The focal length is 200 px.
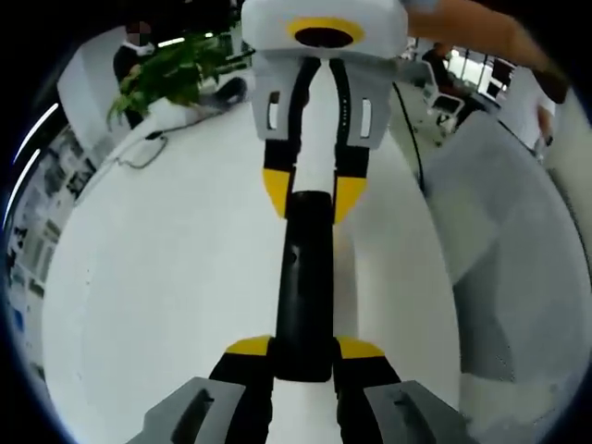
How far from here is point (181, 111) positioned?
407 millimetres

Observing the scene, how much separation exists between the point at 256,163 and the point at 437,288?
317mm

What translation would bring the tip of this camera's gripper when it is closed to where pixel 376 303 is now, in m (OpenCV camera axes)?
(0.074, 0.016, 0.057)

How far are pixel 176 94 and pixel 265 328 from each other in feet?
1.97

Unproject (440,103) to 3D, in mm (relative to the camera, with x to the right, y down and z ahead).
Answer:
(1356, -1357, 1267)

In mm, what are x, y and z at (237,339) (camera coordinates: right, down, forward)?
(-69, 101, 169)

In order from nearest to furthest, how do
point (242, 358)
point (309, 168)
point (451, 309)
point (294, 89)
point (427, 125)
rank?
point (242, 358) → point (294, 89) → point (451, 309) → point (309, 168) → point (427, 125)

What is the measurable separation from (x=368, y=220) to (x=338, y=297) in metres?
0.10

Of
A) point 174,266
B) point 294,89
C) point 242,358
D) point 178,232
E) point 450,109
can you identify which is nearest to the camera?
point 242,358

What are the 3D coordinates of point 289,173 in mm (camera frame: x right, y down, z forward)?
(-12, -47, 138)

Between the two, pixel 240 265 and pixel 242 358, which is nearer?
pixel 242 358

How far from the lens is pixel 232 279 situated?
202mm

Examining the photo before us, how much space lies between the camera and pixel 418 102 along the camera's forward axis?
2190 millimetres

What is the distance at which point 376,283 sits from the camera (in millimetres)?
192

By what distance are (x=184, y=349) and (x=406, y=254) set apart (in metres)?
0.28

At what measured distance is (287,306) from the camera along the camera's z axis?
0.12m

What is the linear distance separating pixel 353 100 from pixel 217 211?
223 millimetres

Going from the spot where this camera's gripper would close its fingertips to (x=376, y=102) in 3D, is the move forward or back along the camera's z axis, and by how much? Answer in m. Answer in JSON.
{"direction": "back", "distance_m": 0.025}

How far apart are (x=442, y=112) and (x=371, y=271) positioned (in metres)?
2.22

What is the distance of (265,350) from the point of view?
0.09 metres

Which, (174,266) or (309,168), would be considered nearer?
(174,266)

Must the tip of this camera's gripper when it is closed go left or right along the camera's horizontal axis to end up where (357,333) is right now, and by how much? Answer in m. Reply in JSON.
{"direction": "right", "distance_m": 0.052}

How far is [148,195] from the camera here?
0.960 ft

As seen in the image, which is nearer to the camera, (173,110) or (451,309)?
(451,309)

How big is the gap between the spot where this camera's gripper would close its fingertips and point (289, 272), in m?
0.03

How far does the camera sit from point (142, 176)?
0.34 m

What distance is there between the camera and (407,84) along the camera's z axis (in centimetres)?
262.1
